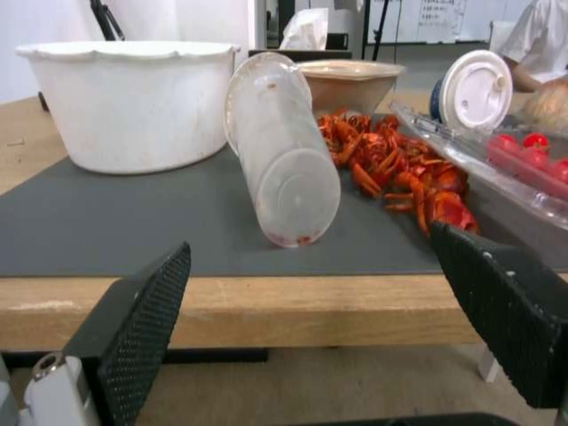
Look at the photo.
1. The spot at <535, 75> vs the spot at <231, 197>: how much deeper into the scene is the first?
That's about 135.9 centimetres.
2. The spot at <387, 132> vs the spot at <310, 257>: how much deeper into the scene is the first?
That's about 10.6 centimetres.
3. The spot at <453, 48> vs the spot at <272, 155>: how much deeper into the scene is the first?
That's about 244.1 centimetres.
4. How far does the spot at <13, 264> lie from the point of view of this shot?
About 18.5 centimetres from the camera.
5. Say how far the spot at <387, 132> is from the spot at <453, 48>.
roughly 295.1 centimetres
